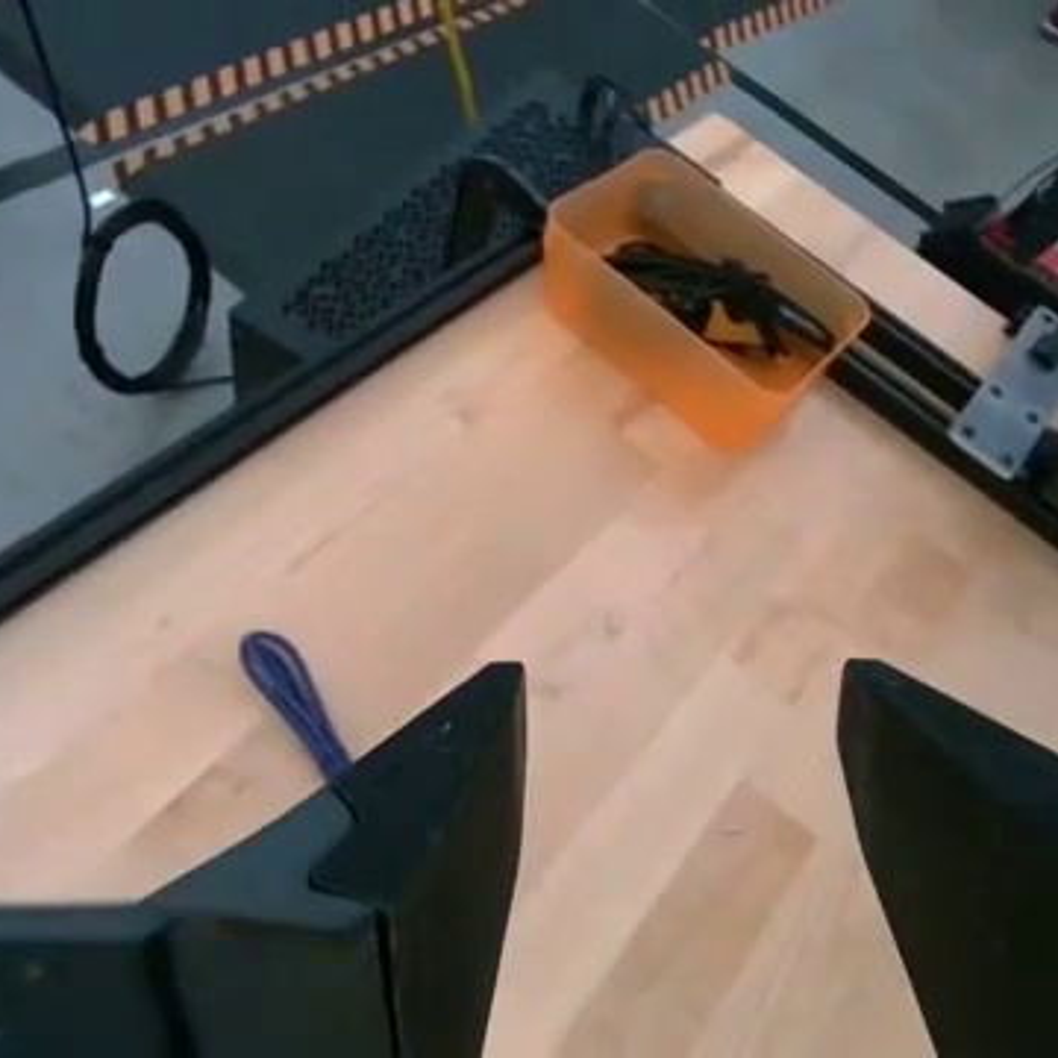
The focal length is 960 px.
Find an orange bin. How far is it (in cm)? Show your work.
Pixel: (653, 201)
Edge pixels: (568, 194), (806, 386)
Size in the image = sqrt((806 - 568)**2 + (386 - 194)**2) = 306 px
True size ~ 19.0 cm
Depth = focal length * true size / size in the image = 960 * 19.0 / 306 = 59.6 cm
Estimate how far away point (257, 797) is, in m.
0.408
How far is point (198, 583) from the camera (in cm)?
45.0
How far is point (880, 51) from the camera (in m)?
2.699
